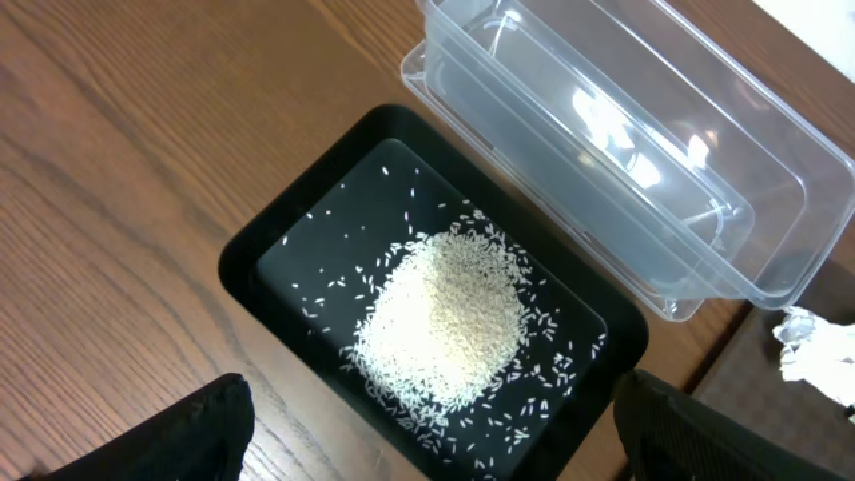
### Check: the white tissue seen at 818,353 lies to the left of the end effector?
Nope

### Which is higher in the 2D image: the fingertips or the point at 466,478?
The fingertips

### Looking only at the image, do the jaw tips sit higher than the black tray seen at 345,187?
Nope

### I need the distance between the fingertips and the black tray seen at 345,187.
About 27.6 centimeters

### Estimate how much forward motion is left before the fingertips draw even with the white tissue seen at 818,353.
About 19.7 centimeters

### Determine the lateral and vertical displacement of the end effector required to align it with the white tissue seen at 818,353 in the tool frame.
Right: 30.7 centimeters; down: 15.7 centimeters

